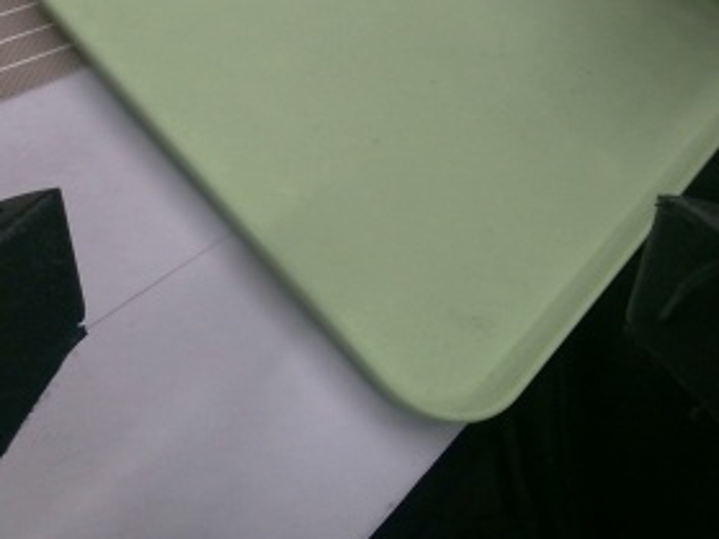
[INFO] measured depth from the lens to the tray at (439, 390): 200 millimeters.
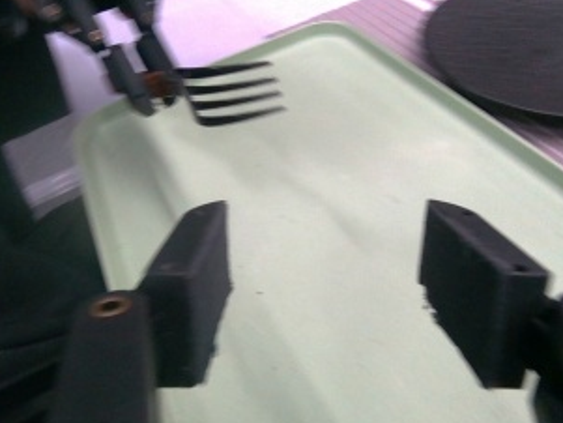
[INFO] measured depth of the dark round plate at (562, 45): 323 millimeters.
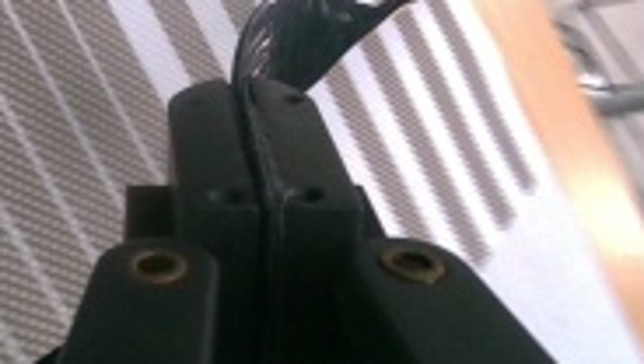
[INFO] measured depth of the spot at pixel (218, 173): 91 millimeters.
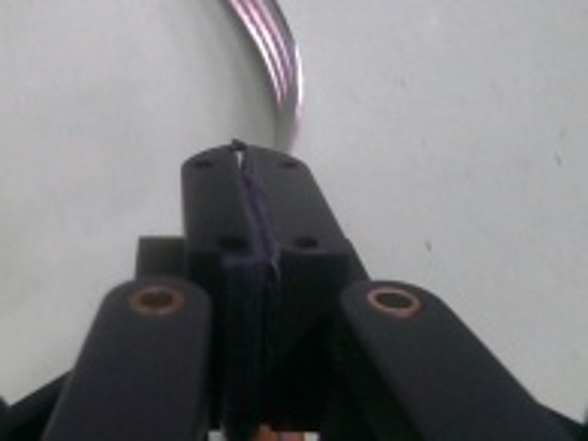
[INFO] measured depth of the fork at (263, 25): 166 millimeters.
